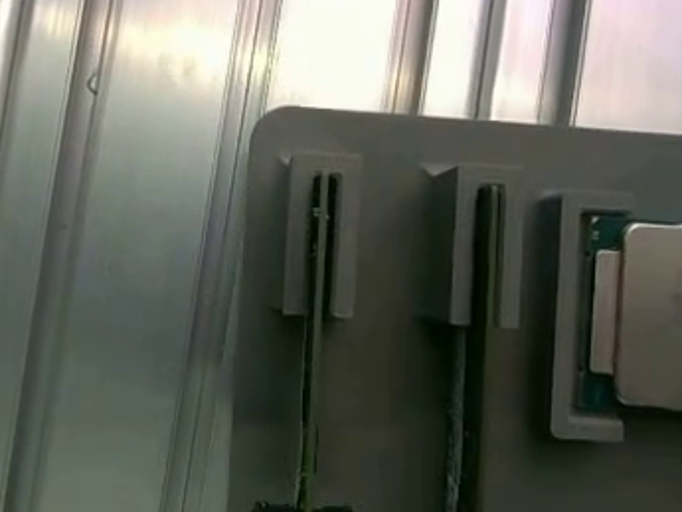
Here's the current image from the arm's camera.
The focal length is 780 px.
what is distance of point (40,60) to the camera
19 cm
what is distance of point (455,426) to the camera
19 cm
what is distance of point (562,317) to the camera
19 cm
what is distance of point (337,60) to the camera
20 cm
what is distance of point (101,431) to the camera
19 cm
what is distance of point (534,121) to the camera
21 cm
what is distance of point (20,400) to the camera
19 cm
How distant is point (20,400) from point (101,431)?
2 cm
